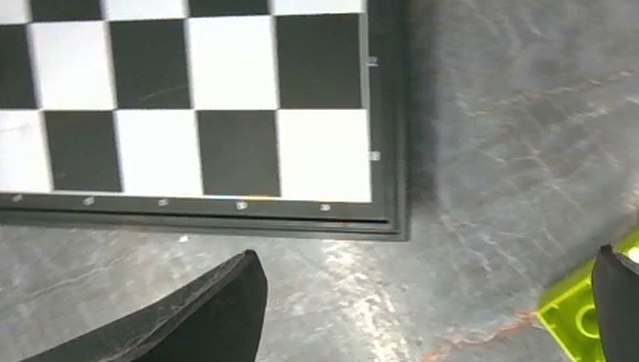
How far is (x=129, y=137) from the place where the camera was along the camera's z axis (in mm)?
281

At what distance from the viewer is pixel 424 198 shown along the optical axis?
26.2 cm

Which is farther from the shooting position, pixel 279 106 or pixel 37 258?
pixel 37 258

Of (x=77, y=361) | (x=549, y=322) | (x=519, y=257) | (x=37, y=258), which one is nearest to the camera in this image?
(x=77, y=361)

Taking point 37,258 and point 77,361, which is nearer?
point 77,361

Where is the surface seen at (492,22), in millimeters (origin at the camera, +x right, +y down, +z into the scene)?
(67, -61, 241)

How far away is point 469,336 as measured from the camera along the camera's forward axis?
0.265 m

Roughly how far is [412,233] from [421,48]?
76 millimetres

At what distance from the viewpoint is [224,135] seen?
0.872 ft

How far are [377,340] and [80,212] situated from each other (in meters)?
0.139

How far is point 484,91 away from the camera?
0.246 m

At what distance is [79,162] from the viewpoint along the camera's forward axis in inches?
11.49

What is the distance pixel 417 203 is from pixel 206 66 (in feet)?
0.327

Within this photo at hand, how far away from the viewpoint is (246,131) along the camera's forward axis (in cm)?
26.2

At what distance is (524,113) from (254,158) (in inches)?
4.25

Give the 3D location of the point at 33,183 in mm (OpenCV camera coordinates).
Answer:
(-121, 1, 302)

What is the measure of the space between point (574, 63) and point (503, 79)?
0.091ft

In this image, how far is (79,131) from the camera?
289mm

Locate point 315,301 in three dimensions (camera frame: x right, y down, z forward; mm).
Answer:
(-1, 54, 288)

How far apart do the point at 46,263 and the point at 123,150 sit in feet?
0.291

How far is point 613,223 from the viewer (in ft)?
0.777

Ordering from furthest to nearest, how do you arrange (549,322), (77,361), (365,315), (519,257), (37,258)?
(37,258), (365,315), (519,257), (549,322), (77,361)

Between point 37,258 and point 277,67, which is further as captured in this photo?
point 37,258
